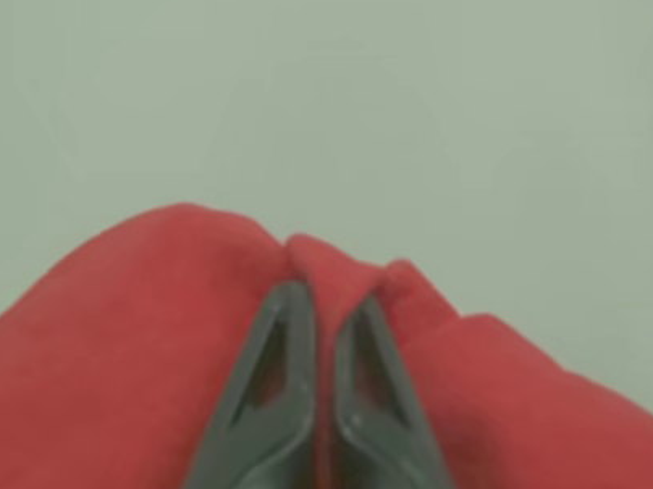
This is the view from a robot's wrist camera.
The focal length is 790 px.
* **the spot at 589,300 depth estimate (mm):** 807
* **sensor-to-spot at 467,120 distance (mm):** 746
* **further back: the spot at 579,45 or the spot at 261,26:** spot at 579,45
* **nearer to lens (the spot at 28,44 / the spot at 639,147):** spot at 28,44
